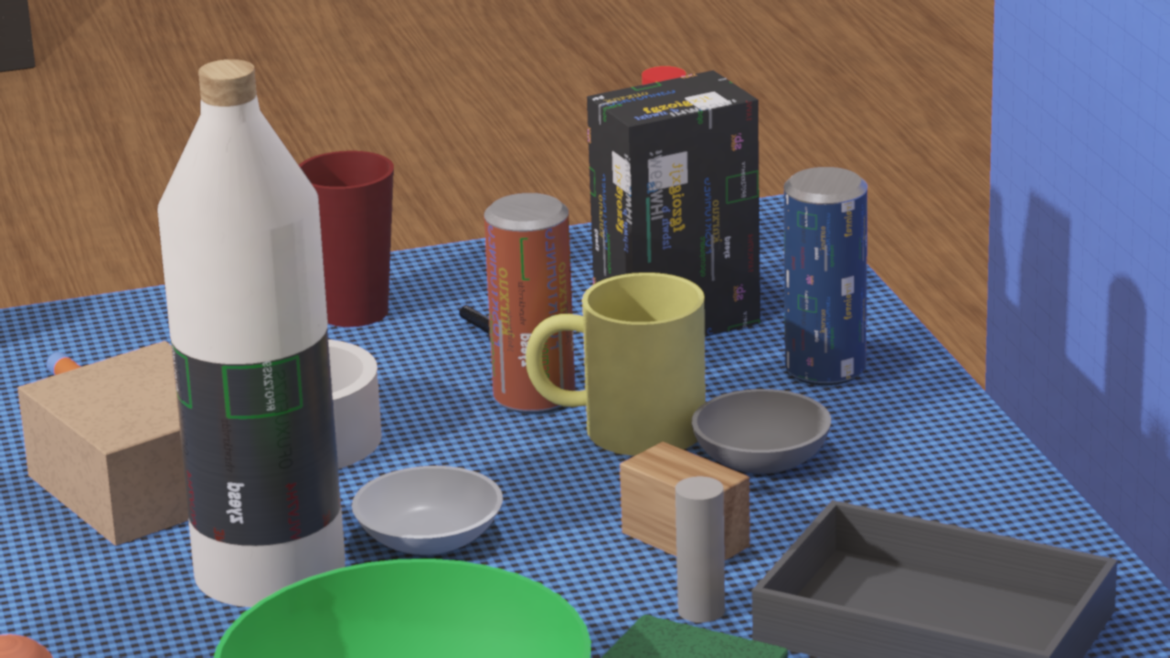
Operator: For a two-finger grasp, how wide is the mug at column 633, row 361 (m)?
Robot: 0.11 meters
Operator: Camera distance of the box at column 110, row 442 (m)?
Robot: 1.84 meters
